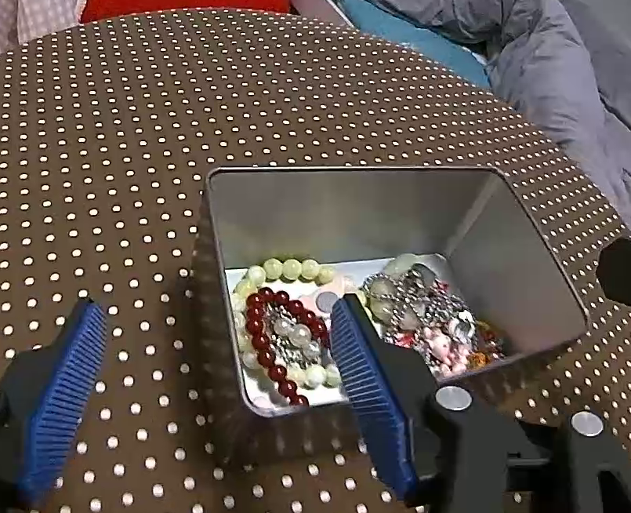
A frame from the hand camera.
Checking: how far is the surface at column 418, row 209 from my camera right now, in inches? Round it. 9 inches
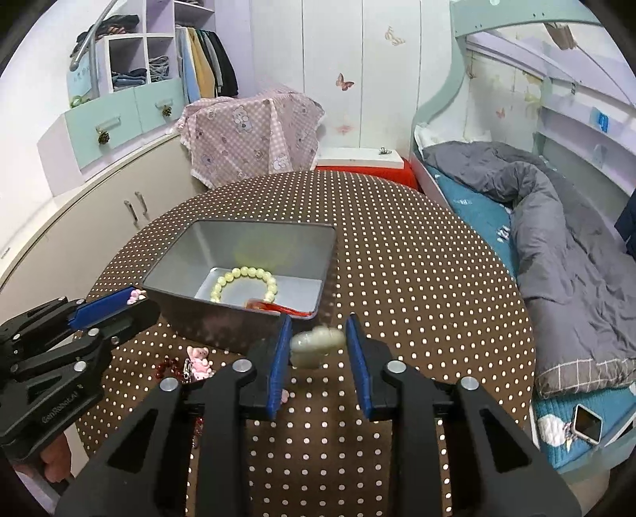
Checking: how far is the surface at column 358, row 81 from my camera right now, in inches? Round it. 52 inches
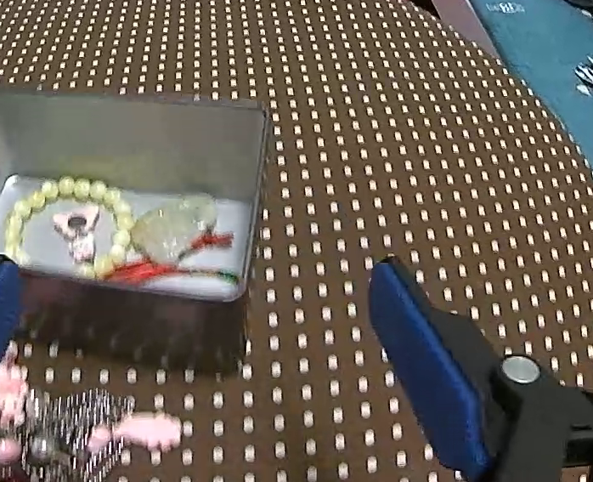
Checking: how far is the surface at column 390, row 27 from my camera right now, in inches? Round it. 15 inches
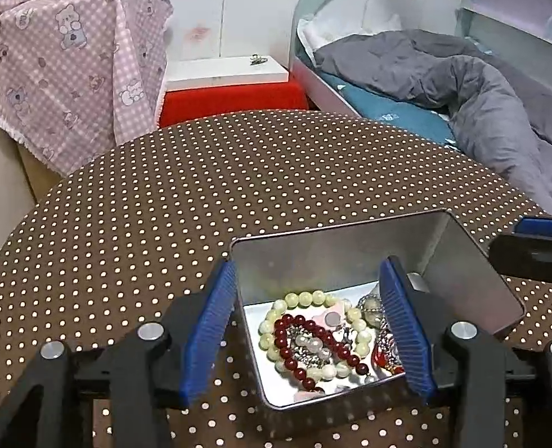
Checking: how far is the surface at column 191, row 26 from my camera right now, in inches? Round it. 57 inches
